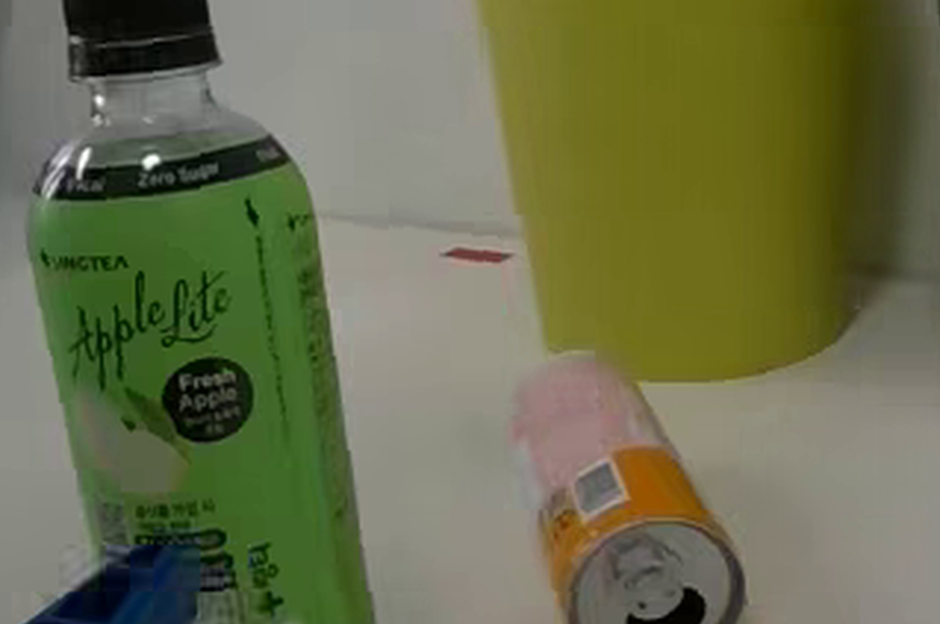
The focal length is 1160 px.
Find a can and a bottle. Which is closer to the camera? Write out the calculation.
Can: pixel (626, 546), depth ≈ 31.8 cm
Bottle: pixel (181, 284), depth ≈ 24.5 cm
Compare the depths: 24.5 < 31.8
Closer: bottle
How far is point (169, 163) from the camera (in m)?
0.245
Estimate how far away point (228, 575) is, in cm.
26.2
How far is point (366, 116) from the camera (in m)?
0.830
